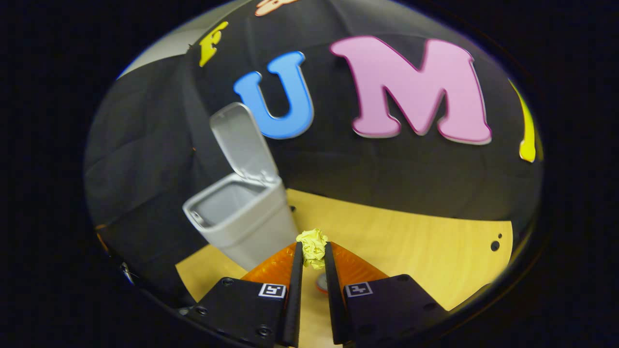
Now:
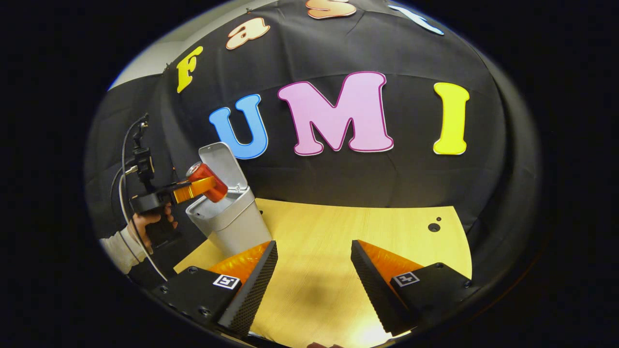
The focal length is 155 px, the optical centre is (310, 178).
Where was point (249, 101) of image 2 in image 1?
[288, 60]
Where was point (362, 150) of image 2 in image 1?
[455, 137]
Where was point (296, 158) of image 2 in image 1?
[353, 140]
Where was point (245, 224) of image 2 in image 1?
[270, 238]
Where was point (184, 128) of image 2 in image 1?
[206, 105]
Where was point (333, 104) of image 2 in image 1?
[417, 67]
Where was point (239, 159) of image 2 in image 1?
[268, 138]
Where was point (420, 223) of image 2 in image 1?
[484, 240]
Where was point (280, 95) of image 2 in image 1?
[334, 50]
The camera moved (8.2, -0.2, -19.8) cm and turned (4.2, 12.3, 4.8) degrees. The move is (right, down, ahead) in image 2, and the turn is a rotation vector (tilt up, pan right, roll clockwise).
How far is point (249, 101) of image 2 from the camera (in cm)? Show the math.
Same point in image 1: (288, 60)
Lens distortion: too large to triangulate
Depth by eye ≈ 52.8 cm
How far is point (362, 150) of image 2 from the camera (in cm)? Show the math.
Same point in image 1: (455, 137)
Lens distortion: too large to triangulate
Depth by eye ≈ 49.9 cm
